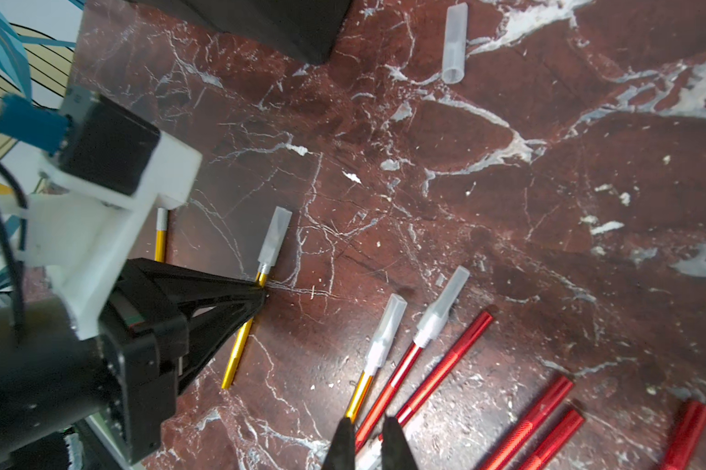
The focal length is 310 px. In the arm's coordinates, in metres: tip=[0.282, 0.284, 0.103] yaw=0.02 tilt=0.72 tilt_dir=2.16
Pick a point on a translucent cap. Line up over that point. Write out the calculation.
Translucent cap: at (432, 323)
Going straight down, the gripper lands at: (431, 373)
Offset right in the picture: about 0.003 m
Offset up in the picture: about 0.026 m
Picture right, in the arm's axes = (cos(yaw), sin(yaw)) = (cos(0.02), sin(0.02)) = (1.000, 0.020)
Picture up, in the arm's axes = (-sin(yaw), cos(yaw)) = (-0.020, 1.000)
Move = offset right * picture right + offset up * picture up = 0.003 * (1.000, 0.020) + 0.026 * (-0.020, 1.000) = (0.002, 0.026) m
Target = tip + move = (0.282, 0.284) + (0.002, 0.026) = (0.284, 0.310) m
Distance to move = sqrt(0.002^2 + 0.026^2) = 0.026 m
Already lined up (within 0.02 m)? 0.026 >= 0.02, so no
